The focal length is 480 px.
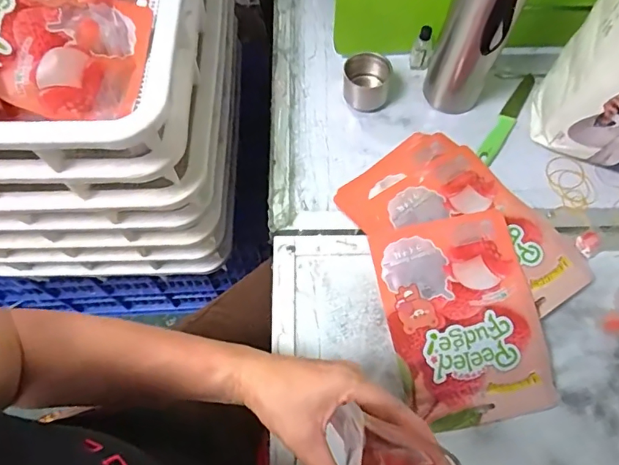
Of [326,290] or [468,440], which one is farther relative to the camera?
[326,290]

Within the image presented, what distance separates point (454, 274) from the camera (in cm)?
52.9

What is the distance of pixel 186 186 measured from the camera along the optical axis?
52.3cm

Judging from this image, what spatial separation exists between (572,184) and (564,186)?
0.011 meters

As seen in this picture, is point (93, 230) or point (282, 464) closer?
point (282, 464)

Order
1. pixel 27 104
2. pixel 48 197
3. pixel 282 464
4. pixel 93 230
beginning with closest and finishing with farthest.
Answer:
pixel 27 104 → pixel 282 464 → pixel 48 197 → pixel 93 230

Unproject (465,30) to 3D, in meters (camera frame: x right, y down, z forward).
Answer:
(0.179, -0.232, 0.550)

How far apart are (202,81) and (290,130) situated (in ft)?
0.421

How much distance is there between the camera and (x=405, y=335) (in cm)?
50.9

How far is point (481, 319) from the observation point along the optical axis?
50.8 centimetres

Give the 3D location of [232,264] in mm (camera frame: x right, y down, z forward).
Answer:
(-151, 63, 942)

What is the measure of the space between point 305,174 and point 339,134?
7.8cm

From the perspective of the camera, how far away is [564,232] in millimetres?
579

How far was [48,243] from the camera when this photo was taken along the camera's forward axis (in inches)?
24.84

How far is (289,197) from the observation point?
59.7 centimetres

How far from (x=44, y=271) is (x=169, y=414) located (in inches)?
15.42

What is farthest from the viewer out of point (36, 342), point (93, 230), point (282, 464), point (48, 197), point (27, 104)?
point (93, 230)

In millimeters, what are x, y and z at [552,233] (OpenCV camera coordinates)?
(279, 1, 553)

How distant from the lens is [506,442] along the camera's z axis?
1.586ft

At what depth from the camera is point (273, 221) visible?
1.917 feet

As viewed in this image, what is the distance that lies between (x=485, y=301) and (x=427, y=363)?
92 mm

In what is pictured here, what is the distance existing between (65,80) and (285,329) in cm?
32.9

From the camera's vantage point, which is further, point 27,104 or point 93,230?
point 93,230
